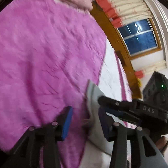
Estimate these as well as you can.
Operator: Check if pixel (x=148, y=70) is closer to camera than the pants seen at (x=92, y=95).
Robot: No.
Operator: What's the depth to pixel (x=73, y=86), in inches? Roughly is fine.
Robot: Roughly 5 in.
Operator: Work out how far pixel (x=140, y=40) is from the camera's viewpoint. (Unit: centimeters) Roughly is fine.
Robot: Roughly 195 cm.
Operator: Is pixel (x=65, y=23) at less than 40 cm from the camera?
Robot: Yes.
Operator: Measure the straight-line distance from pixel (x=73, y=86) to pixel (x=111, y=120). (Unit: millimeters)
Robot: Roughly 86 mm.
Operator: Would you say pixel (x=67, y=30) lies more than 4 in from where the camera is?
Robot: Yes.
